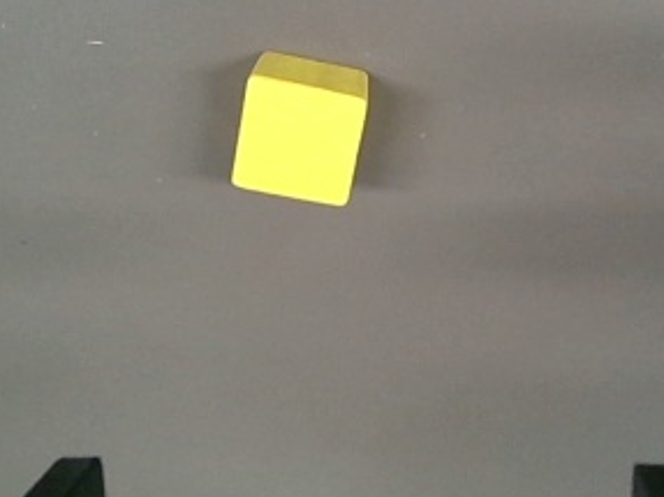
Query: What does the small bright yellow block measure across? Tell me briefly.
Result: Edge to edge, the small bright yellow block spans 5.0 cm.
